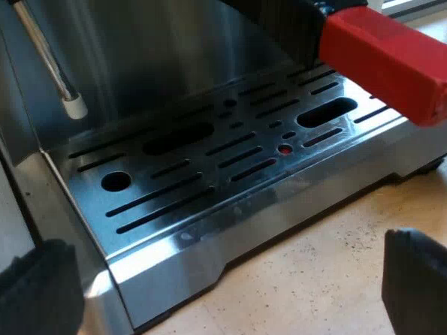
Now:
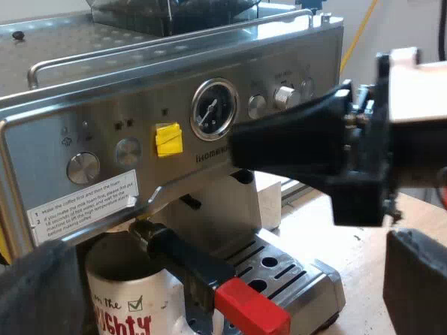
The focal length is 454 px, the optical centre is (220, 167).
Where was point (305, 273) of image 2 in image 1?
hidden
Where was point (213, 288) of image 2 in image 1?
[323, 11]
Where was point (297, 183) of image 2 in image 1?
[400, 1]
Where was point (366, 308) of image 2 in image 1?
out of view
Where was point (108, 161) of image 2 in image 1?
out of view
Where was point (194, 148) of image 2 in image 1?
out of view
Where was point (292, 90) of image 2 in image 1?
out of view
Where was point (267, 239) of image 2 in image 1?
hidden
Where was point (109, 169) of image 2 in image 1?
out of view
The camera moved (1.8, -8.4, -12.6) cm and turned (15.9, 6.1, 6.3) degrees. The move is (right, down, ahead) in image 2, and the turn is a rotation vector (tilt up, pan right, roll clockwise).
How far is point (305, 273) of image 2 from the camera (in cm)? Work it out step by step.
Match in image 1: hidden, so can't triangulate
Estimated depth ≈ 50.3 cm
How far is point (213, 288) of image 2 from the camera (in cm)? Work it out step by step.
Match in image 1: (323, 11)
Lens distortion: small
With the camera's turn undone = (323, 11) rotated by (-15.9, -6.1, -6.3) degrees = (259, 137)
Parallax in y = 137 − 288 = -151 px
Pixels from centre = 137 − 167 = -30 px
Depth = (focal length × move down − pixels from centre × move ahead) ÷ parallax = (454 × (-8.4) − (-30) × (-12.6)) ÷ (-151) = (-3813.6 − 378) ÷ (-151) = -4191.6 ÷ (-151) = 27.8 cm
